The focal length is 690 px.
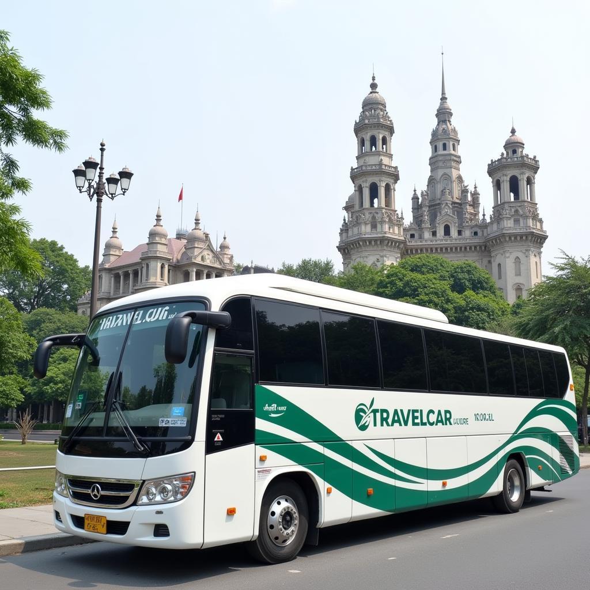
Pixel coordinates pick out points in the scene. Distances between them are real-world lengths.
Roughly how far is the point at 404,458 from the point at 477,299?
6927 centimetres

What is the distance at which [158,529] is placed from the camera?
7.22 metres

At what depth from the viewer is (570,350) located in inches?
1221

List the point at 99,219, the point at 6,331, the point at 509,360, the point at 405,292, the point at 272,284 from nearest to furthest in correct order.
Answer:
the point at 272,284 → the point at 509,360 → the point at 99,219 → the point at 6,331 → the point at 405,292

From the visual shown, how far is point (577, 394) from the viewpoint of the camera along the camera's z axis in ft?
161

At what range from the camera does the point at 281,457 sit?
8.29m

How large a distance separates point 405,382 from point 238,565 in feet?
12.6

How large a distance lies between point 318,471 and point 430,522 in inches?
154

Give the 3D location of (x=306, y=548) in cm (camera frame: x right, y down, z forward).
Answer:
(15, 339, 930)

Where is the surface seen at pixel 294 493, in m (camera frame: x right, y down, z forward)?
(-0.01, 2.43, 8.51)

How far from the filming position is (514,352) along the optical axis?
1364cm

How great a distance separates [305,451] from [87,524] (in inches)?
105

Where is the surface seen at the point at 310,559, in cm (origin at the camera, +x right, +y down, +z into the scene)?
(19, 325, 852)

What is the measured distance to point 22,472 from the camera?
17.3 metres

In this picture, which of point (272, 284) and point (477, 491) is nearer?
point (272, 284)

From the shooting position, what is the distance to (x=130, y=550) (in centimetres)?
920

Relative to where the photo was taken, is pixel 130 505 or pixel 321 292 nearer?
pixel 130 505

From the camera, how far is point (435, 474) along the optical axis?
10.9 meters

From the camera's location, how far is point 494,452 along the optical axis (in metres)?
12.5

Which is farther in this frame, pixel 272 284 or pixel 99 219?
pixel 99 219

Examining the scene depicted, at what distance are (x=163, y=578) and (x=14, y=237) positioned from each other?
8.26 m

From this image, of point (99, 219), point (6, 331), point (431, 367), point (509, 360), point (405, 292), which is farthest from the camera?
point (405, 292)

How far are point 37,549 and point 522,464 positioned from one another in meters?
9.12
